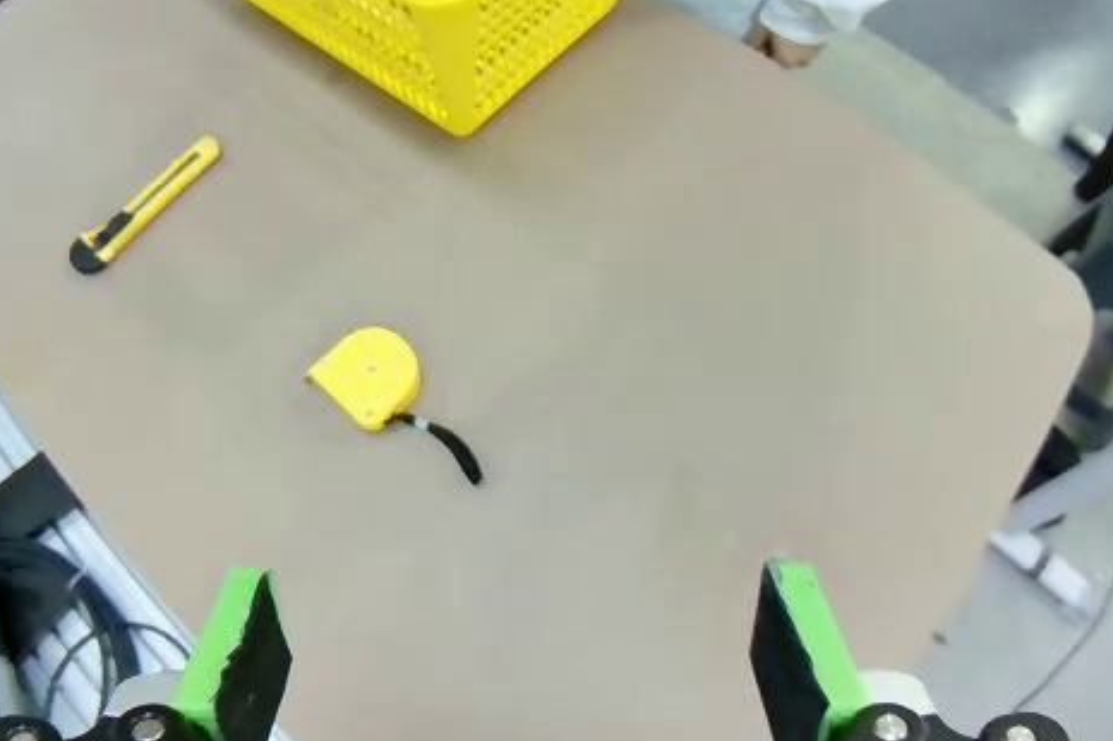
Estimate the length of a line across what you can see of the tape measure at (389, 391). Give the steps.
Actual size ≈ 12.7 cm
Endpoints: (338, 340), (480, 482)
Size in the image = √((480 − 338)² + (482 − 340)²) = 201 px
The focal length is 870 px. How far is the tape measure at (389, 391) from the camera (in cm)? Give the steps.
Distance = focal length × actual size ÷ size in the image = 870 × 12.7 ÷ 201 = 55.0 cm
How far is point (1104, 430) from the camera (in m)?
1.339
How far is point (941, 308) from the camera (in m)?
0.562
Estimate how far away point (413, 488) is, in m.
0.524
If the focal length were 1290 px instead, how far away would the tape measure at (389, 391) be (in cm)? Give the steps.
Distance = focal length × actual size ÷ size in the image = 1290 × 12.7 ÷ 201 = 81.5 cm
